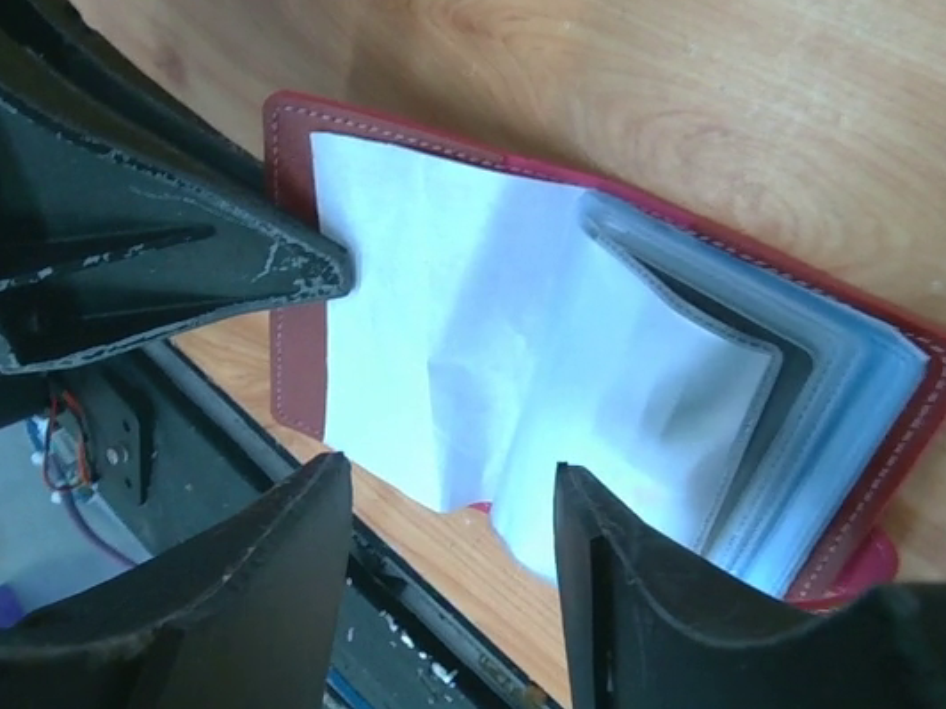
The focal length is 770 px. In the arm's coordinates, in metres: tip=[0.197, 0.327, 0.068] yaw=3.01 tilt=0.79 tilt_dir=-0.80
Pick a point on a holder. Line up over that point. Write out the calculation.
Holder: at (587, 333)
Spot straight below the gripper: (560, 404)
Offset right in the picture ≈ 0.006 m
Offset up in the picture ≈ 0.018 m
Picture right, in the arm's axes = (cos(yaw), sin(yaw)) = (cos(3.01), sin(3.01)) = (-0.991, 0.131)
Picture up, in the arm's axes = (-sin(yaw), cos(yaw)) = (-0.131, -0.991)
Move = offset right * picture right + offset up * picture up = 0.006 * (-0.991, 0.131) + 0.018 * (-0.131, -0.991) = (-0.008, -0.017) m
New position = tip + move = (0.197, 0.327) + (-0.008, -0.017) = (0.189, 0.310) m
Length of the move = sqrt((-0.008)^2 + (-0.017)^2) = 0.019 m
Lined up to begin with (within 0.02 m)? 0.019 < 0.02, so yes
